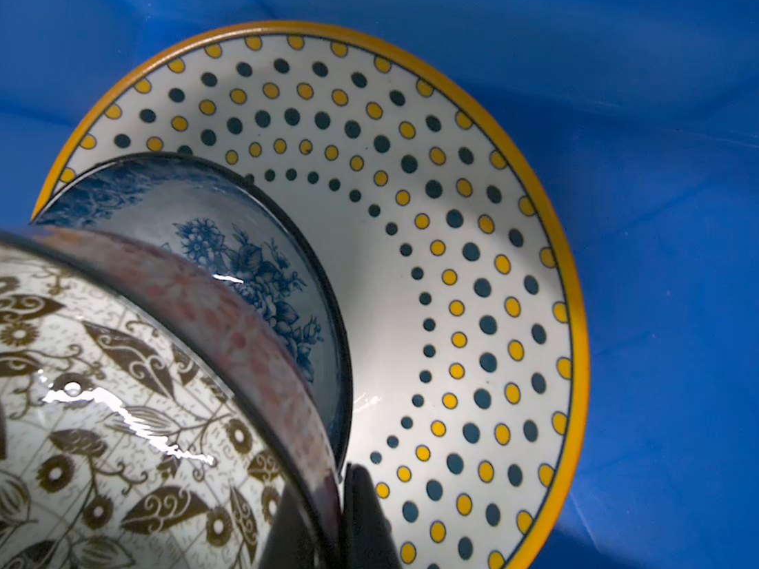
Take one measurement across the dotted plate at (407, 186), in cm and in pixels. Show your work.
True size: about 18.3 cm
Edge pixels: (158, 56), (568, 489)
Size in pixels = sqrt((568 - 158)^2 + (489 - 56)^2) = 596 px
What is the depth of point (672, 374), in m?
0.17
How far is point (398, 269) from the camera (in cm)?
17.1
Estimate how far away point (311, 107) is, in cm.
17.2
